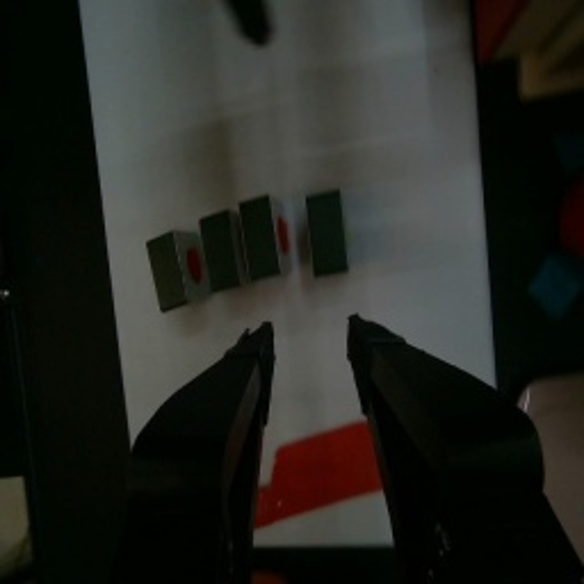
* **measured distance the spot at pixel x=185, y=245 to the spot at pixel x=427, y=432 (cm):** 18.4
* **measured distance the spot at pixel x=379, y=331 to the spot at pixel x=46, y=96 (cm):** 28.0
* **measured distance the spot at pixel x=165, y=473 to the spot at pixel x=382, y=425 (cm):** 7.1
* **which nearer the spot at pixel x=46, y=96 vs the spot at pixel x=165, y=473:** spot at pixel x=165, y=473
